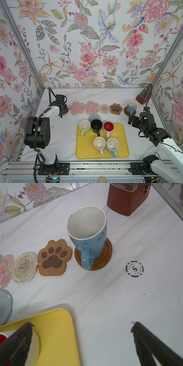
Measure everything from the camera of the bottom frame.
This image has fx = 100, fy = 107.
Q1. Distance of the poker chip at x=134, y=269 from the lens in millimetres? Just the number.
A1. 269

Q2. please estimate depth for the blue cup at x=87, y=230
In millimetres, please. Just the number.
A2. 255

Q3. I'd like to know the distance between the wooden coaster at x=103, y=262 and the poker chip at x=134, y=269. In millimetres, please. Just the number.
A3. 79

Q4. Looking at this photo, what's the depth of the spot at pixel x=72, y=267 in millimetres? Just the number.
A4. 299

